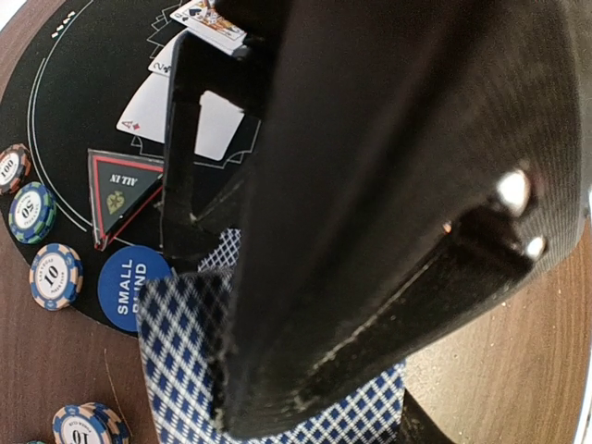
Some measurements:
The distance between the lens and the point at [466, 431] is 15.4 cm.
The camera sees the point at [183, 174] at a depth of 9.8 cm.
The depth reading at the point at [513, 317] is 17.6 cm.
